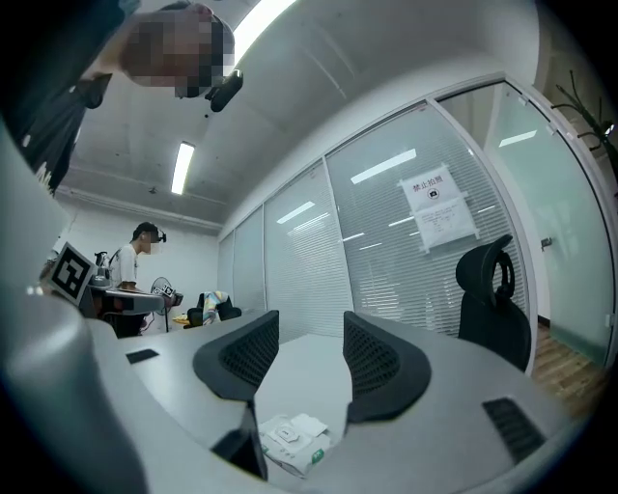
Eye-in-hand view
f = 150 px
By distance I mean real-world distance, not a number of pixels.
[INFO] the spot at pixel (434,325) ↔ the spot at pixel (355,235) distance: 0.75 m
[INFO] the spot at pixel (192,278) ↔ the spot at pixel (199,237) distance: 1.09 m
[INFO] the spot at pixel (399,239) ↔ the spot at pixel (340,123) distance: 1.39 m
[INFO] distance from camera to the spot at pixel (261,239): 1.95 m
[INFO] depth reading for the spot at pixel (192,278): 2.86 m
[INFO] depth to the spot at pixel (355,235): 1.03 m
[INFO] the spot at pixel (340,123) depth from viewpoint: 1.31 m
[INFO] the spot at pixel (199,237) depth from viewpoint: 3.32 m
